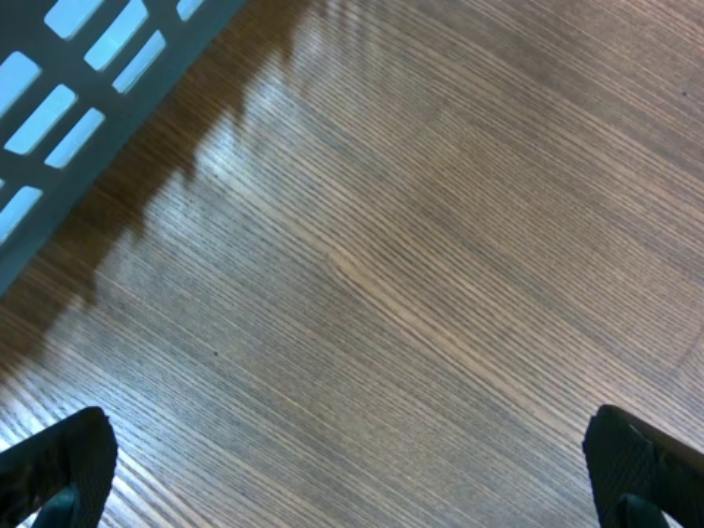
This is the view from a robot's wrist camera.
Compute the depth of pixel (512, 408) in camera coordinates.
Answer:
22 cm.
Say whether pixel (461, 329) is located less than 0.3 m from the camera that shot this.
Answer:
Yes.
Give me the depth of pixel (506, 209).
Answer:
23 cm.
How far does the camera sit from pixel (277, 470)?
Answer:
22 cm.
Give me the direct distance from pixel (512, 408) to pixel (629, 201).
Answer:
11 cm.
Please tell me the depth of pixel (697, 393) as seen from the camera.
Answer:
22 cm.
